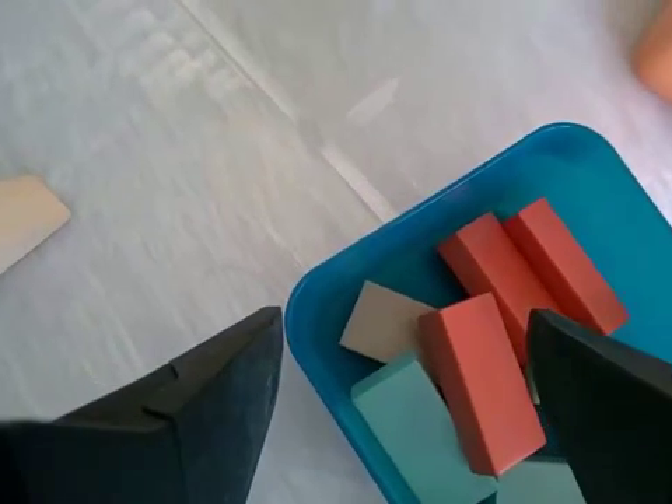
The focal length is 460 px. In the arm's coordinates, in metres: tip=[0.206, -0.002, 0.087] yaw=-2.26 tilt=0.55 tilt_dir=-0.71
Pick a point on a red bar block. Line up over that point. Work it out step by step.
Red bar block: pixel (462, 340)
Where the gripper would land: (389, 333)
Gap right in the image ≈ 0.025 m
Gap up in the image ≈ -0.003 m
Image right, in the arm's axes = (cos(yaw), sin(yaw)) = (cos(-2.26), sin(-2.26)) = (-0.636, -0.772)
Image up, in the arm's axes = (-sin(yaw), cos(yaw)) = (0.772, -0.636)
Move = gap right × image right + gap up × image up = 0.025 × (-0.636, -0.772) + (-0.003) × (0.772, -0.636) = (-0.018, -0.017) m
Goal = tip + move = (0.206, -0.002) + (-0.018, -0.017) = (0.188, -0.019) m
Distance to move = √((-0.018)² + (-0.017)²) = 0.025 m
Already lined up (within 0.02 m)? 0.025 ≥ 0.02, so no
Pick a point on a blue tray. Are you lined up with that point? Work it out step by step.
Blue tray: pixel (562, 167)
Where the gripper would land: (389, 333)
Gap right in the image ≈ 0.063 m
Gap up in the image ≈ 0.061 m
Image right, in the arm's axes = (cos(yaw), sin(yaw)) = (cos(-2.26), sin(-2.26)) = (-0.636, -0.772)
Image up, in the arm's axes = (-sin(yaw), cos(yaw)) = (0.772, -0.636)
Move = gap right × image right + gap up × image up = 0.063 × (-0.636, -0.772) + 0.061 × (0.772, -0.636) = (0.007, -0.087) m
Goal = tip + move = (0.206, -0.002) + (0.007, -0.087) = (0.213, -0.089) m
Distance to move = √(0.007² + (-0.087)²) = 0.087 m
Lined up (within 0.02 m)? 0.087 ≥ 0.02, so no
